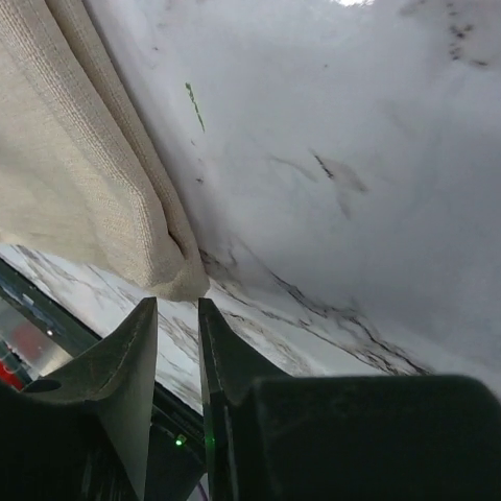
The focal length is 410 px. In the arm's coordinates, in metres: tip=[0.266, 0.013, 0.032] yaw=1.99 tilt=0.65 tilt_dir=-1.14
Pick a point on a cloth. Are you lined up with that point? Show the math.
Cloth: at (4, 93)
Spot straight below the gripper: (192, 290)
Gap right in the image ≈ -0.092 m
Gap up in the image ≈ 0.046 m
Image right, in the arm's axes = (cos(yaw), sin(yaw)) = (cos(1.99), sin(1.99)) = (-0.407, 0.913)
Image up, in the arm's axes = (-sin(yaw), cos(yaw)) = (-0.913, -0.407)
Move = gap right · image right + gap up · image up = -0.092 · (-0.407, 0.913) + 0.046 · (-0.913, -0.407) = (-0.005, -0.103) m
Target = tip + move = (0.266, 0.013) + (-0.005, -0.103) = (0.261, -0.090) m
Distance to move = √((-0.005)² + (-0.103)²) = 0.103 m
Lined up (within 0.02 m)? 0.103 ≥ 0.02, so no
